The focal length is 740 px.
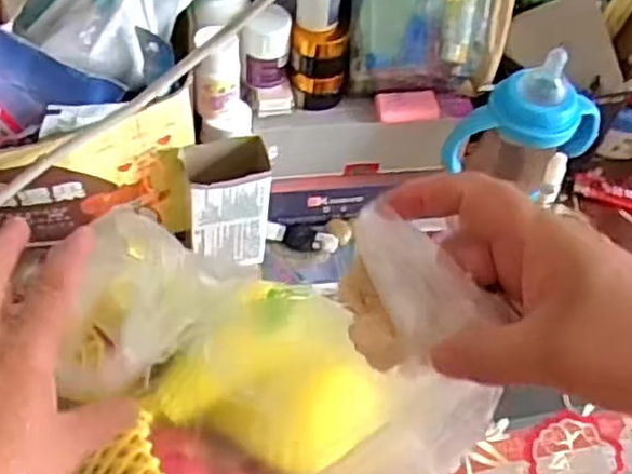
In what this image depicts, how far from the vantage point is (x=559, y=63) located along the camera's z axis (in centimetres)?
55.7

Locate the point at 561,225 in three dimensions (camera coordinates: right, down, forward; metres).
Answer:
(0.089, -0.004, 0.280)

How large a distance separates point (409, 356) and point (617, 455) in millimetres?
338

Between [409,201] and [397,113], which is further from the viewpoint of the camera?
[397,113]

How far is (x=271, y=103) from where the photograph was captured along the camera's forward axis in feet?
1.93

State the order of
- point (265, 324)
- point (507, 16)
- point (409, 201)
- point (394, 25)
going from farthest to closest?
point (507, 16) → point (394, 25) → point (265, 324) → point (409, 201)

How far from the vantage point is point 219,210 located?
561 mm

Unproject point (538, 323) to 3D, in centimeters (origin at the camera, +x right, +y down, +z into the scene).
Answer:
(7.8, 3.0, 26.9)

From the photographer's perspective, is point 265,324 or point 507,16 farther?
point 507,16

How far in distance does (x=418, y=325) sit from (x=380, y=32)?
0.30 m

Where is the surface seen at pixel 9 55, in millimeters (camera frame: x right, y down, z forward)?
(-196, -116, 462)

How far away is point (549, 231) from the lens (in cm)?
27.9

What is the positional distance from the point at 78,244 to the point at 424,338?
0.17m

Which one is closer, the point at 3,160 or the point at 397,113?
the point at 3,160

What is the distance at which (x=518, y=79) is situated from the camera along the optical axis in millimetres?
577

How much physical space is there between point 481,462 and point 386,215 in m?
0.31

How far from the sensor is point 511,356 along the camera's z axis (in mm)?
272

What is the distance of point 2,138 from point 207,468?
25.6 cm

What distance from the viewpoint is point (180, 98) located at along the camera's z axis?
0.51 metres

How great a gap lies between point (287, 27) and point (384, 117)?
0.11 meters

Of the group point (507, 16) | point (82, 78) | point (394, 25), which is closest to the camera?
point (82, 78)

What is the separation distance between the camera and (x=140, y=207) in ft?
1.87

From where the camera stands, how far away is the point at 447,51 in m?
0.56
